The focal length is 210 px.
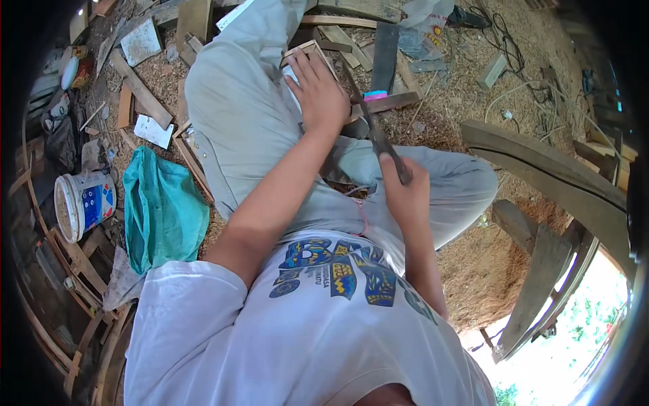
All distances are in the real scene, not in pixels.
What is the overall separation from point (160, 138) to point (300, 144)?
0.603 m

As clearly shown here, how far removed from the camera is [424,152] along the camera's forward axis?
477 mm

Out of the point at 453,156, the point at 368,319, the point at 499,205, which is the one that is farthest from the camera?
the point at 499,205

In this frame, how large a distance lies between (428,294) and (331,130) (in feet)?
1.057

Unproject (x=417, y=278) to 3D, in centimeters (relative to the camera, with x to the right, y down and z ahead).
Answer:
(14.7, 11.3, 30.6)

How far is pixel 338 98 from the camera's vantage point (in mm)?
328

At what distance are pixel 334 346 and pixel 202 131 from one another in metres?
0.336

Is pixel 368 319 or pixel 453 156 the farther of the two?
pixel 453 156

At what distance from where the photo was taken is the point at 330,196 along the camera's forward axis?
1.341ft

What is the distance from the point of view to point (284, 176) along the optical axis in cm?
29.9

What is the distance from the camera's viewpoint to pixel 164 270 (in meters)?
0.174

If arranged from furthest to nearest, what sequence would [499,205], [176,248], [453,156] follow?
[499,205]
[176,248]
[453,156]

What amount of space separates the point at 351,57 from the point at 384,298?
0.635 meters

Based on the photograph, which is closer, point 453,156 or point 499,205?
point 453,156

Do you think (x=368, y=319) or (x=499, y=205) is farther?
(x=499, y=205)

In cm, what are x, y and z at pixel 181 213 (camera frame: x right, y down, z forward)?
(-50.9, 1.4, 59.1)

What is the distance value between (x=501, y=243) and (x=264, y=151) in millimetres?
1244

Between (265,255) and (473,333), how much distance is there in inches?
96.28

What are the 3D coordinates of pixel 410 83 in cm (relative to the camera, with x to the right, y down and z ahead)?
(26.1, -39.6, 53.1)

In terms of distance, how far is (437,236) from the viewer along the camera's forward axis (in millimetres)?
439

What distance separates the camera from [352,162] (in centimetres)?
55.9

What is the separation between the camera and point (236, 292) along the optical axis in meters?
0.193

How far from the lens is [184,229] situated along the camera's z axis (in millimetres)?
611
